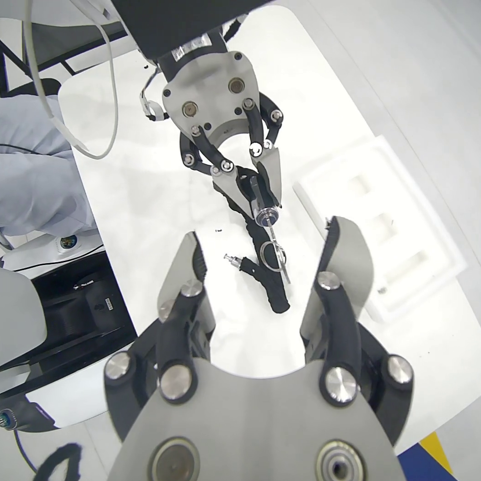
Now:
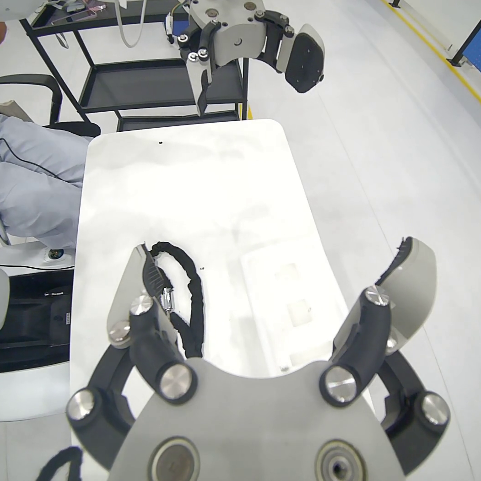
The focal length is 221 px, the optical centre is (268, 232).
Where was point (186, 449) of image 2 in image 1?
on the gripper
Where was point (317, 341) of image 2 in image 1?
[409, 252]
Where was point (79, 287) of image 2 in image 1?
[121, 265]
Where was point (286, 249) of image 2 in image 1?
[348, 160]
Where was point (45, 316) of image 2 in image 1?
[85, 308]
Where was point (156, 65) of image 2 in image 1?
out of view
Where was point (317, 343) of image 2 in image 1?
[409, 255]
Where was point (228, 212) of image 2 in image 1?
hidden
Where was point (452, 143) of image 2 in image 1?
[457, 21]
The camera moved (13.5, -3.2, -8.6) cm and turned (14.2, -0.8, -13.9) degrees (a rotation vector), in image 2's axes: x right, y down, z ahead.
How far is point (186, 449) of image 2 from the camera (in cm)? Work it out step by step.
Match in image 1: it moves with the camera, so can't triangulate
Depth by eye ≈ 4.6 cm
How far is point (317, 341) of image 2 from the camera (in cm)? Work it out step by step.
Match in image 1: (409, 252)
Lens distortion: small
With the camera's turn undone = (409, 252) rotated by (-14.2, 0.8, 13.9) degrees = (408, 347)
Disparity in x = 408 − 317 = 91 px
Pixels from centre = 408 − 268 = 140 px
Depth = (focal length × move right − pixels from centre × move ahead) / disparity = (221 × 13.5 − 140 × (-8.6)) / 91 = (2983.5 − (-1204)) / 91 = 4187.5 / 91 = 46.0 cm
